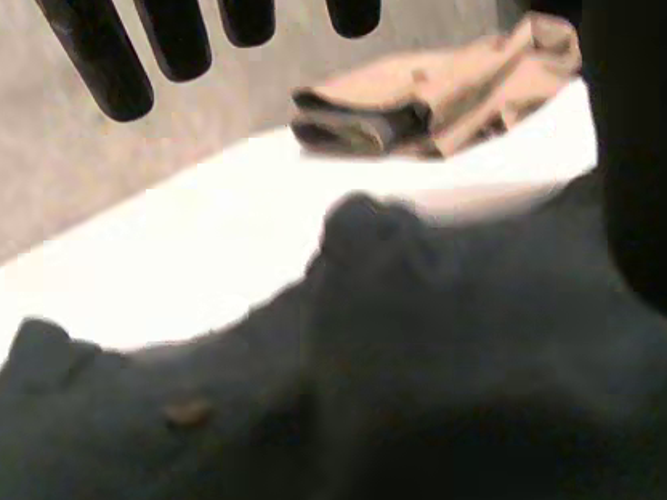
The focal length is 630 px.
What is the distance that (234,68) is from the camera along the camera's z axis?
3.012 feet

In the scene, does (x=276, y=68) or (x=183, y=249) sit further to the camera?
(x=276, y=68)

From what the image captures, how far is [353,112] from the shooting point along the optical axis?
0.580m

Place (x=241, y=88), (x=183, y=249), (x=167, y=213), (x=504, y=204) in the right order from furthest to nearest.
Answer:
(x=241, y=88), (x=167, y=213), (x=183, y=249), (x=504, y=204)

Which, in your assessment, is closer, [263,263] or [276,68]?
[263,263]

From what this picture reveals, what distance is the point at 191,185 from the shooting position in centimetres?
74.2

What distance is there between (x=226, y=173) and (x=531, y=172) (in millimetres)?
413

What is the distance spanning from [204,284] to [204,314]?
0.051 m

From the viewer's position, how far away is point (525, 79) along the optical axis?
564 mm

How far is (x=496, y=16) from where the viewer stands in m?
1.591

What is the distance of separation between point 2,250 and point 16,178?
7.9 centimetres

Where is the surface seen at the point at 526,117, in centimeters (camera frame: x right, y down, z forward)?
(17.1, -11.7, 54.7)

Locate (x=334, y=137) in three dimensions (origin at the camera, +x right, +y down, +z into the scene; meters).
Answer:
(0.001, -0.117, 0.643)

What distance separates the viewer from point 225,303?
0.387 m

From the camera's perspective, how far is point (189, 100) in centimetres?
85.8

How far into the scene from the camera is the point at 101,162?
761 mm

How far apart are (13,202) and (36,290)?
0.190 m
